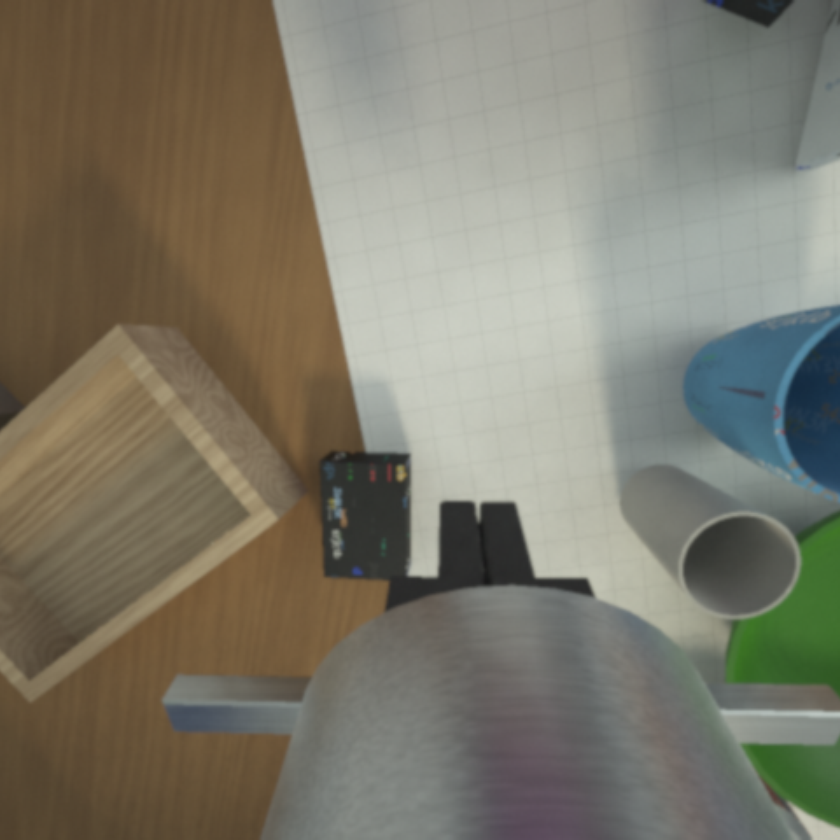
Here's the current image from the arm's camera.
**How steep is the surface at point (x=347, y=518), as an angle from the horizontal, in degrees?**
Approximately 0 degrees

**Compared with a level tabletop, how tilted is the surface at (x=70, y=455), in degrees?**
Approximately 0 degrees

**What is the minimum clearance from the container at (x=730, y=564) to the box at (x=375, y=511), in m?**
Approximately 0.099 m

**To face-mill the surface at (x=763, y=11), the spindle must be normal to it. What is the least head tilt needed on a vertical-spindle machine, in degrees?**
Approximately 90 degrees

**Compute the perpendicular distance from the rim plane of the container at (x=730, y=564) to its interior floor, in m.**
Approximately 0.052 m

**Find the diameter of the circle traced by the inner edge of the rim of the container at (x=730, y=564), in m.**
Approximately 0.036 m

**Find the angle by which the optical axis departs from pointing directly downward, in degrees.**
Approximately 12 degrees

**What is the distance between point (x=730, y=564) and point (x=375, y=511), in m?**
Approximately 0.147 m

